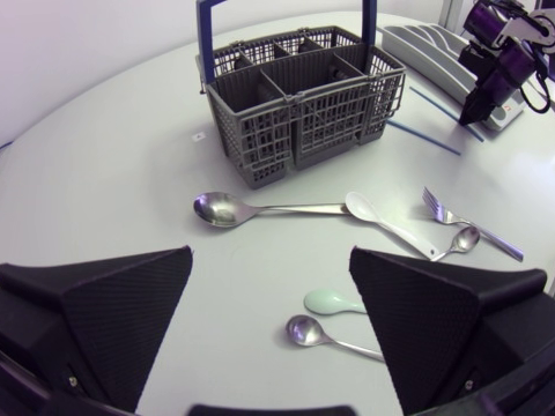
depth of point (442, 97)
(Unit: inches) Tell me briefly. About 16.2 in from the camera.
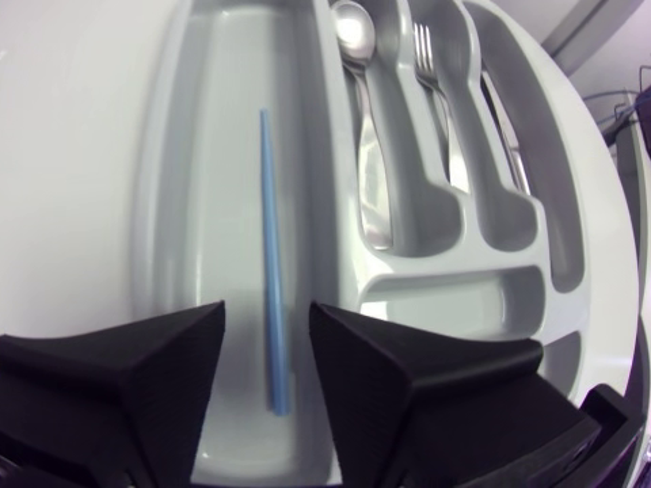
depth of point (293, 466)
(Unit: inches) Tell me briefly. About 5.1 in from the camera.
